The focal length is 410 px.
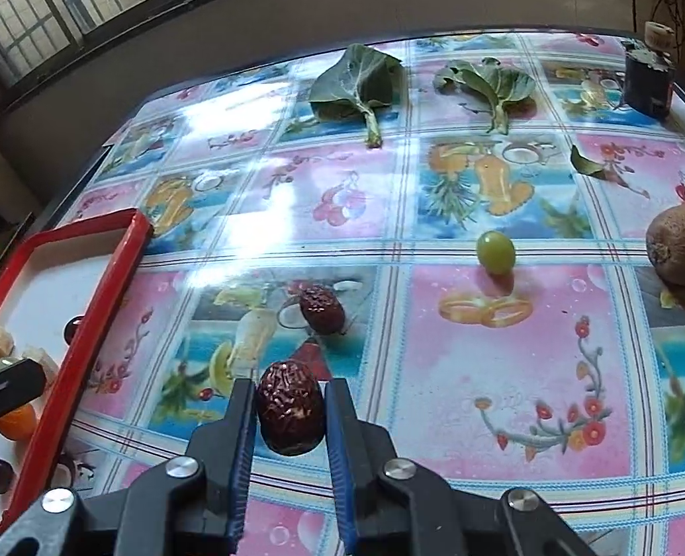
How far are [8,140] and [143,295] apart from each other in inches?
77.20

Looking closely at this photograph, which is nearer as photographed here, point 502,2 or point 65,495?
point 65,495

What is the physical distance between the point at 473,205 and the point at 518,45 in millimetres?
288

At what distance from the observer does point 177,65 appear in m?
1.21

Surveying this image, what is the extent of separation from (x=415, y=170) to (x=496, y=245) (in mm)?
115

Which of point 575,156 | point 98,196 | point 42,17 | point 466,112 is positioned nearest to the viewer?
point 575,156

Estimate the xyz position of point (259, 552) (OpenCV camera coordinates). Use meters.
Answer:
(-0.035, 0.129, 0.157)

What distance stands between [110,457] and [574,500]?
25.7 centimetres

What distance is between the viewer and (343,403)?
10.5cm

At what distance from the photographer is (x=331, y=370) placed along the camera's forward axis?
217mm

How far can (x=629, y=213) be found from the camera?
23.3cm

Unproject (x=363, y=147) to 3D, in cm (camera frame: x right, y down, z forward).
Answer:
(2.0, -11.6, 35.1)

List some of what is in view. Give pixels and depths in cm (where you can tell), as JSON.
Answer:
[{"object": "wrinkled dark red date", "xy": [290, 416], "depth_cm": 10.6}, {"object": "green grape", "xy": [496, 252], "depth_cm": 21.9}, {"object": "brown kiwi", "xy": [684, 245]}]

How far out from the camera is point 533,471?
15.6cm

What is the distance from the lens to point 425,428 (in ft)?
0.60

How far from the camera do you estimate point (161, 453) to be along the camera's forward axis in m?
0.20

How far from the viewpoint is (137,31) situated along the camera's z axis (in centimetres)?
110.2

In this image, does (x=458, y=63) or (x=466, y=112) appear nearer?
(x=466, y=112)
